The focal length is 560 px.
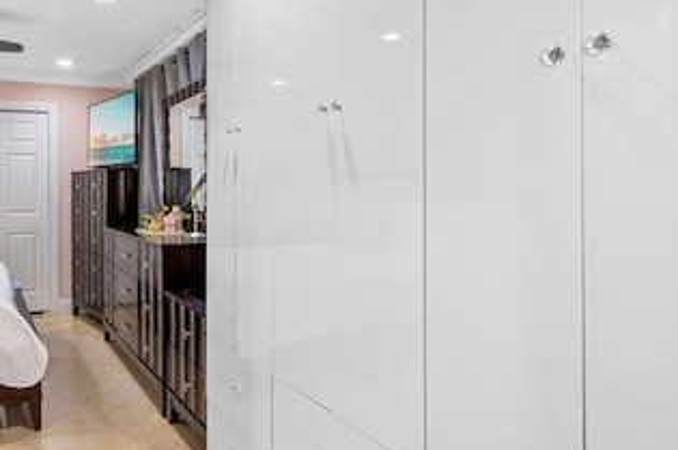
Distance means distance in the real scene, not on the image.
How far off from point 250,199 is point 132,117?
3386mm

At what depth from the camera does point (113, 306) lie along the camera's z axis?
167 inches

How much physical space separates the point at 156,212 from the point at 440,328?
3550mm

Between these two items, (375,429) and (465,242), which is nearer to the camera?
(465,242)

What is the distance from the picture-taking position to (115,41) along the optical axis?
4184 millimetres

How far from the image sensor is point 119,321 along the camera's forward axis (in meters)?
4.08

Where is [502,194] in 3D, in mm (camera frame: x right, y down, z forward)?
(289, -61, 1159)

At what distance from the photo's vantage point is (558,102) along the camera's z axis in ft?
3.49

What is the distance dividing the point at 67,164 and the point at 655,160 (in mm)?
5600

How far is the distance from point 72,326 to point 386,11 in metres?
4.71

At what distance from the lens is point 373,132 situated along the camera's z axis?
1466mm

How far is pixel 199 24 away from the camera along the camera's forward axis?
3759 millimetres

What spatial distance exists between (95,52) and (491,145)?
4.29 m

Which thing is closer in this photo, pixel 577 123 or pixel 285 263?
pixel 577 123

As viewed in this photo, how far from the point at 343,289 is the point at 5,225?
484 centimetres

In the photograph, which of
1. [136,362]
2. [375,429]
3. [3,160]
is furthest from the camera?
[3,160]

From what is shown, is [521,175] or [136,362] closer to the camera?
[521,175]

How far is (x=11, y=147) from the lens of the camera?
5081 mm

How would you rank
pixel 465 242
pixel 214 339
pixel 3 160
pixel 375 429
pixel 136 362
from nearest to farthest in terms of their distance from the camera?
1. pixel 465 242
2. pixel 375 429
3. pixel 214 339
4. pixel 136 362
5. pixel 3 160

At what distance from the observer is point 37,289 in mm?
5276

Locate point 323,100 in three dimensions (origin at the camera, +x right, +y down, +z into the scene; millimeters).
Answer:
(-56, -362, 1640)

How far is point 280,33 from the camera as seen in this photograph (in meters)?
1.83

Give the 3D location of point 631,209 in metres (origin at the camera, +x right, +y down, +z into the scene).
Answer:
(0.42, -0.03, 0.97)
